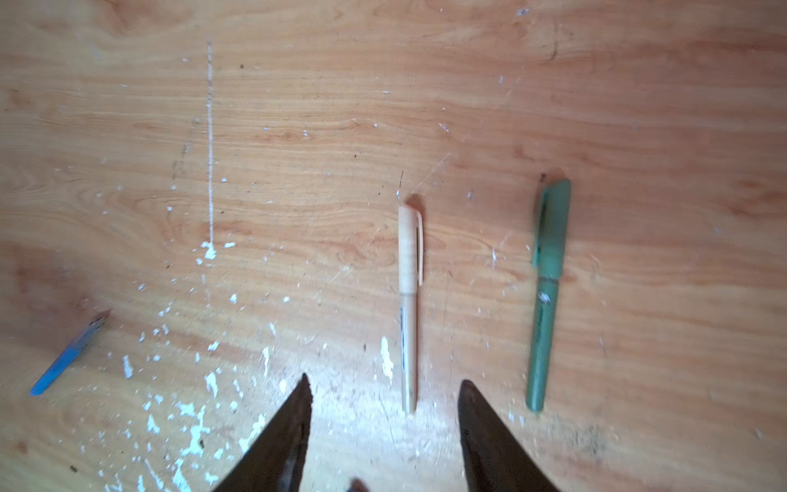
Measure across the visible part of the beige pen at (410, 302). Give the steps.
True size ≈ 13.9 cm
Endpoints: (410, 206), (410, 413)
Apparent size = 413 - 206 = 207 px
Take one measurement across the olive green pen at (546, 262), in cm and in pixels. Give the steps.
True size ≈ 13.7 cm
Endpoints: (530, 409), (555, 182)
Apparent size = √((555 - 530)² + (409 - 182)²) = 228 px
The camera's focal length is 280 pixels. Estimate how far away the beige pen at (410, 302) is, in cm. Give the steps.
Distance from the camera = focal length · true size / apparent size = 280 · 13.9 / 207 = 18.8 cm
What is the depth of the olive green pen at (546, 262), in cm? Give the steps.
Distance from the camera = focal length · true size / apparent size = 280 · 13.7 / 228 = 16.8 cm
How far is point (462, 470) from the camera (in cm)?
19.3
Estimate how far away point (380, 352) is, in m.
0.207
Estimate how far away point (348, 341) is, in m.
0.212
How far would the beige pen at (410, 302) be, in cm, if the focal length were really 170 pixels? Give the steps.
Distance from the camera = focal length · true size / apparent size = 170 · 13.9 / 207 = 11.4 cm
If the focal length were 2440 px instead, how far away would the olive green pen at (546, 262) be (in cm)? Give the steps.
Distance from the camera = focal length · true size / apparent size = 2440 · 13.7 / 228 = 146.6 cm
